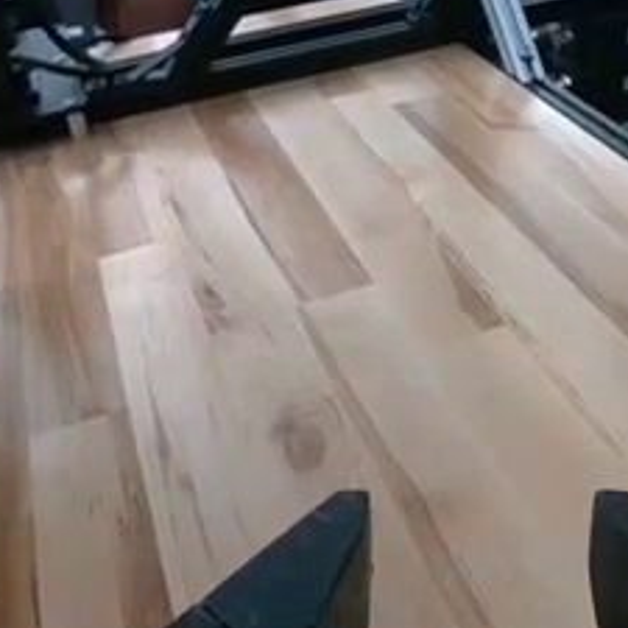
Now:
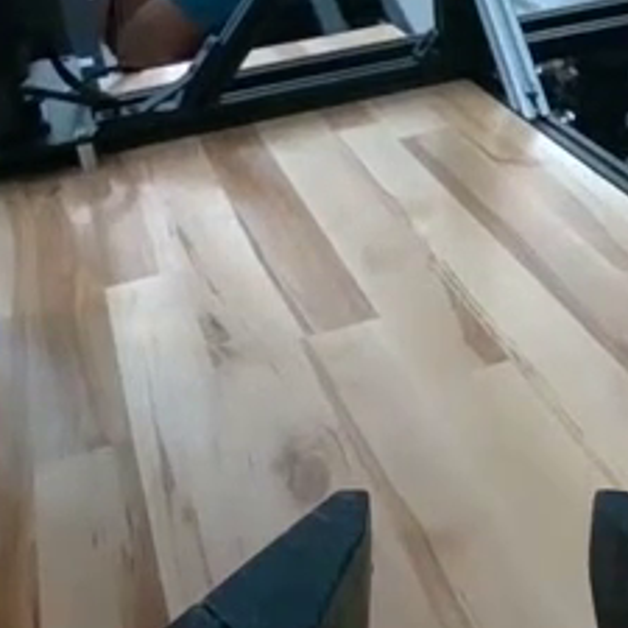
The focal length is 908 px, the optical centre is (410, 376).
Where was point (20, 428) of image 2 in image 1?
[15, 399]
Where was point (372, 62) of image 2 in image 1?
[364, 28]
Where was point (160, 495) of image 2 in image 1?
[156, 462]
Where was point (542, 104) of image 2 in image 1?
[538, 68]
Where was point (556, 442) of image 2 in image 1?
[554, 406]
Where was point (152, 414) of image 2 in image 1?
[147, 383]
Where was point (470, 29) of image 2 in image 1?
out of view
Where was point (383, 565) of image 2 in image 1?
[381, 530]
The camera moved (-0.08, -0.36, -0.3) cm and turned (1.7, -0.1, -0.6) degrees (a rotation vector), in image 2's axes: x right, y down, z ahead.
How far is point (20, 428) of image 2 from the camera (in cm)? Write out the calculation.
Match in image 1: (15, 399)
Lens distortion: small
With the camera's turn undone = (15, 399) rotated by (-1.7, 0.1, 0.6) degrees = (16, 422)
Disparity in y = 422 - 428 = -6 px, too small to triangulate
Depth ≈ 41.7 cm
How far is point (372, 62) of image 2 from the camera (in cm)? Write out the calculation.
Match in image 1: (364, 28)
Lens distortion: small
With the camera's turn undone = (364, 28) rotated by (-1.7, 0.1, 0.6) degrees = (370, 58)
Disparity in y = 58 - 62 = -4 px, too small to triangulate
Depth ≈ 74.3 cm
